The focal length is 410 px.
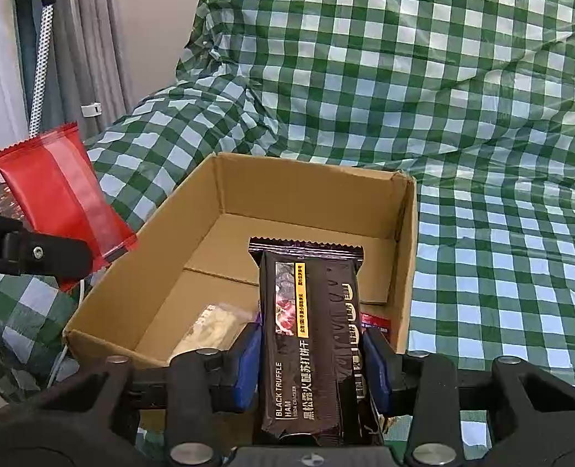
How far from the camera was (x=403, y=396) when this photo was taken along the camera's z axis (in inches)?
3.58

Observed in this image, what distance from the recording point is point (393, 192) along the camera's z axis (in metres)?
0.511

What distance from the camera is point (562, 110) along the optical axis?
61.0 centimetres

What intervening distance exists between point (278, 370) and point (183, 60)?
902 millimetres

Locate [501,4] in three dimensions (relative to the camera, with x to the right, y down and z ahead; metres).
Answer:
(0.381, -0.420, 0.588)

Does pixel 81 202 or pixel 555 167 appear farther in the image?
pixel 555 167

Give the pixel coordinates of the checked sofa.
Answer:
[510, 101]

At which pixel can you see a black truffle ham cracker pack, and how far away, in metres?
[310, 342], 0.139 metres

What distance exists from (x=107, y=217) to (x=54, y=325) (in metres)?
0.200

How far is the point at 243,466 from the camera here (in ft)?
0.180

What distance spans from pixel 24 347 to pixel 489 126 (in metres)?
0.755

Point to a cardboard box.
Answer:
[403, 254]

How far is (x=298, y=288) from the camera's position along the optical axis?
0.514ft

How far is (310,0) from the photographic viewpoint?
685 millimetres

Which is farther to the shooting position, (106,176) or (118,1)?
(118,1)

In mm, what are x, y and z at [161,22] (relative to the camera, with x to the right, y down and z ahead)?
(-343, -559, 959)

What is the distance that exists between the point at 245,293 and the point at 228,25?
56.1 centimetres

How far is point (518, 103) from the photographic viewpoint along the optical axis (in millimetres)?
632

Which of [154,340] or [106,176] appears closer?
[154,340]

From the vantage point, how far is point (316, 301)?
0.501 feet
